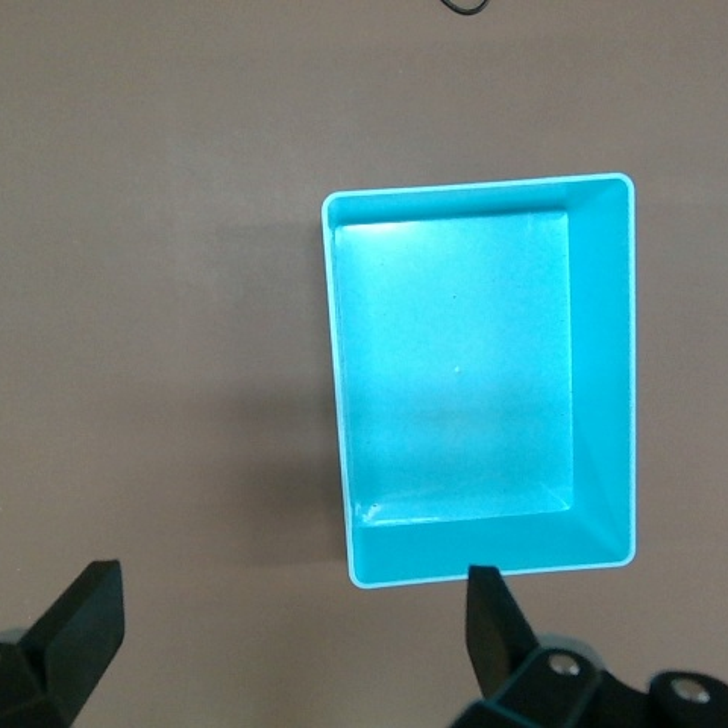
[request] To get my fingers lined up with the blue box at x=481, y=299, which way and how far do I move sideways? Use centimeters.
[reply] Probably 15.1 cm right.
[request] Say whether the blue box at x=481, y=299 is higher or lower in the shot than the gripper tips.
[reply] The blue box at x=481, y=299 is higher in the shot.
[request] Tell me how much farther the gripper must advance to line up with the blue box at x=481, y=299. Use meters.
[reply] Approx. 0.406 m.
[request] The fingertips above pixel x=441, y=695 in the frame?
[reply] Yes.
